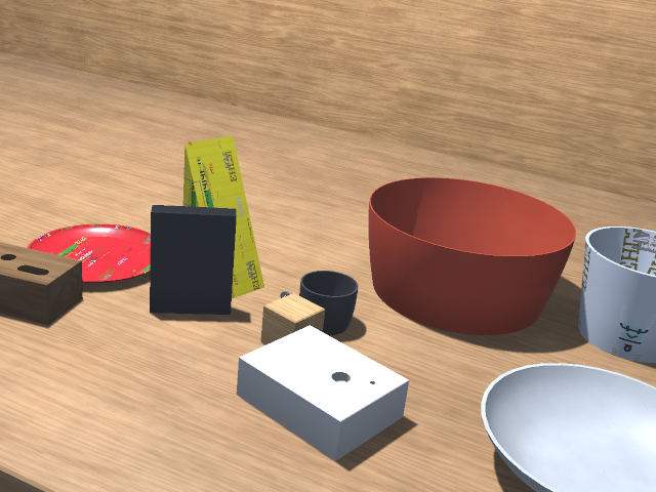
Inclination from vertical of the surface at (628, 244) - 9°
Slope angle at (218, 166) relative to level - 66°
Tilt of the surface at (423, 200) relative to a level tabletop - 83°
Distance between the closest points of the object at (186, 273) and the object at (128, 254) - 38mm
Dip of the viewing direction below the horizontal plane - 24°
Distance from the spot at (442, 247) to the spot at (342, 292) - 105mm
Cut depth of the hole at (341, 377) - 7mm
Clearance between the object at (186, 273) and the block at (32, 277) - 62mm
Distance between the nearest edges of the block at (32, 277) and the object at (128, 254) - 7mm
